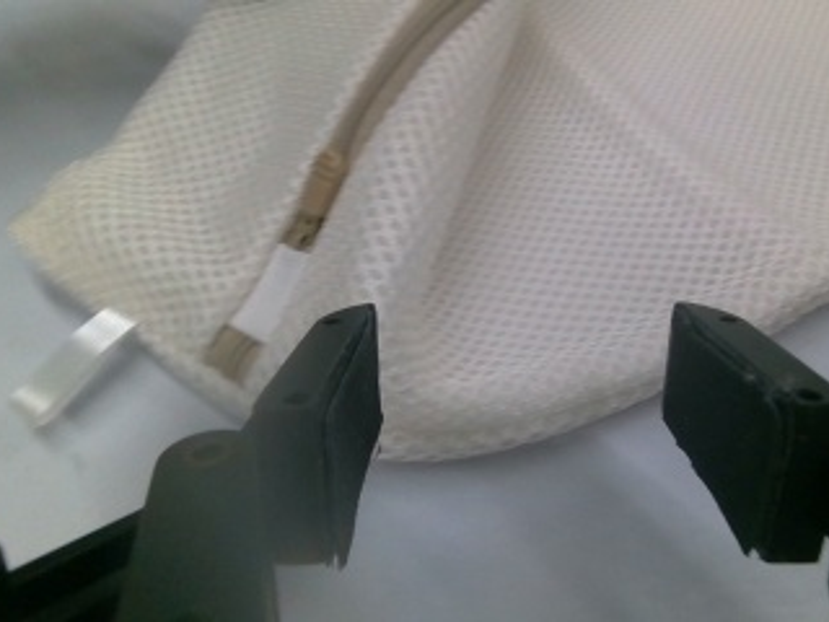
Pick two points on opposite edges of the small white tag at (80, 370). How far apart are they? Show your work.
Real span ≈ 1.4 cm
Endpoints: (60, 350), (93, 383)
Apparent span = √((93 − 60)² + (383 − 350)²) = 47 px
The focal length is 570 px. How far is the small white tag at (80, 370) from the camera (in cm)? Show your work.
Depth = focal length × real span ÷ apparent span = 570 × 1.4 ÷ 47 = 17.0 cm
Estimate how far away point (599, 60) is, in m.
0.22
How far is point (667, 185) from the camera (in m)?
0.18
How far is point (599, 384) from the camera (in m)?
0.12
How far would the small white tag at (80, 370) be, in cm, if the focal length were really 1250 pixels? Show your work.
Depth = focal length × real span ÷ apparent span = 1250 × 1.4 ÷ 47 = 37.2 cm
